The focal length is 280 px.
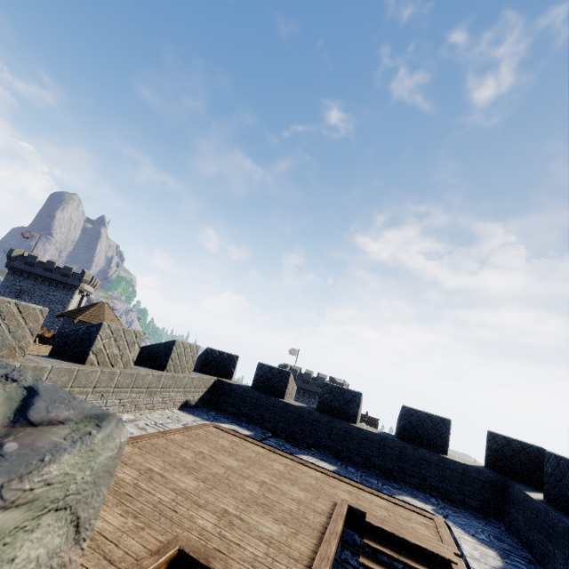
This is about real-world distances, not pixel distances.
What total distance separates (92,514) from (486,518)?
32.5 ft

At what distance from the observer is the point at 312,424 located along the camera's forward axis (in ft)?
30.0

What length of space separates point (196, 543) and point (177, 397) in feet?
19.4

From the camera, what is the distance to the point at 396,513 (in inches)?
229

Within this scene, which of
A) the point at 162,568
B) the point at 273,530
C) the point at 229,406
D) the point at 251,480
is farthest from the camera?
the point at 229,406

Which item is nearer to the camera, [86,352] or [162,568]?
[162,568]

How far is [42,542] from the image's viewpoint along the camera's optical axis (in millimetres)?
559

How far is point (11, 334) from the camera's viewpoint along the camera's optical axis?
4.91 meters

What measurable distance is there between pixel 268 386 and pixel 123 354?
5064 mm

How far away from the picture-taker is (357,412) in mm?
9102

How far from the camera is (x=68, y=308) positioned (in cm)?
4834

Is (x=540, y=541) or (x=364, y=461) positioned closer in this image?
(x=540, y=541)

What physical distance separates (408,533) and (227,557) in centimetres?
347

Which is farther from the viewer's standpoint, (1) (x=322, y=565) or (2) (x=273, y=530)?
(2) (x=273, y=530)

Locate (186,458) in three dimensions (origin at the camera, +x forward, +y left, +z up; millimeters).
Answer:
(5578, 1926, -3408)

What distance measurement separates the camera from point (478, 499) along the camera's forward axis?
7344mm

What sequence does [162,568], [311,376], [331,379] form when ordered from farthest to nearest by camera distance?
[331,379], [311,376], [162,568]

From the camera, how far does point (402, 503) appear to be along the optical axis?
20.8 feet

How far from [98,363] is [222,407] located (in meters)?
5.01

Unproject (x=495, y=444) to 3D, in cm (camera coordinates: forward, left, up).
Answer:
(798, -592, -450)

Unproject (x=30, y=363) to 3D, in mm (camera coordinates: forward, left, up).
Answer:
(5098, 4548, -1410)

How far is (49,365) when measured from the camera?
5.31 meters

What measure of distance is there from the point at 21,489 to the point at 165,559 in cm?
355
